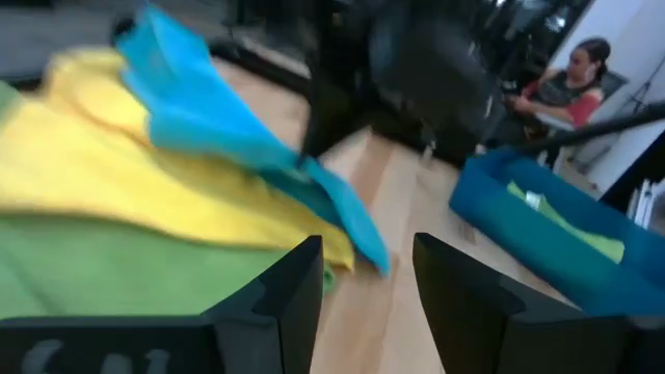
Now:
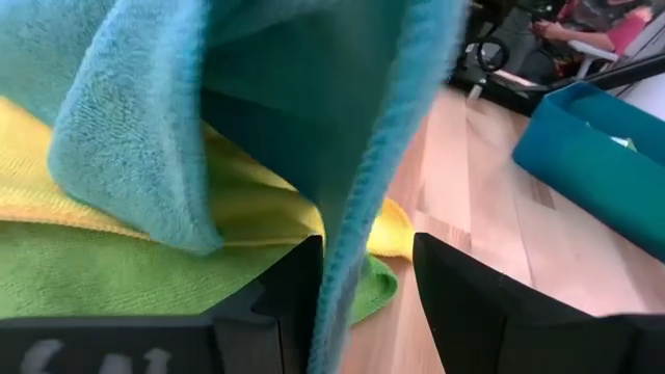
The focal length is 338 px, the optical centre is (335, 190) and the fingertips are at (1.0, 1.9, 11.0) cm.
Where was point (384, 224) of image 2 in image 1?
[333, 242]
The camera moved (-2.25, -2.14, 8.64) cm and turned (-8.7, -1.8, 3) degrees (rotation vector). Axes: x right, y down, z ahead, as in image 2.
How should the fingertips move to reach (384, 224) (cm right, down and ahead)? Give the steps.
In image 1: (333, 242)
Lens distortion: small
Without the rotation = (333, 242) rotated by (8.7, 1.8, -3) degrees = (345, 190)
Shift in x = 345 − 384 = -39 px
Pixels from centre = 345 − 335 = 10 px
Depth = (focal length × move right − pixels from centre × move ahead) / shift = (338 × (-2.25) − 10 × 8.64) / (-39) = (-760.5 − 86.4) / (-39) = -846.9 / (-39) = 21.7 cm
Right of the camera = (x − centre x) × depth / focal length = (384 − 335) × 21.7 / 338 = 3.1 cm
Down from the camera = (y − centre y) × depth / focal length = (224 − 190) × 21.7 / 338 = 2.2 cm
From the fingertips = (right, down, depth) − fingertips = (3.1, 2.2, 21.7) − (1.0, 1.9, 11.0) = (2.1, 0.3, 10.7) cm
Is that point where the fingertips would close? no
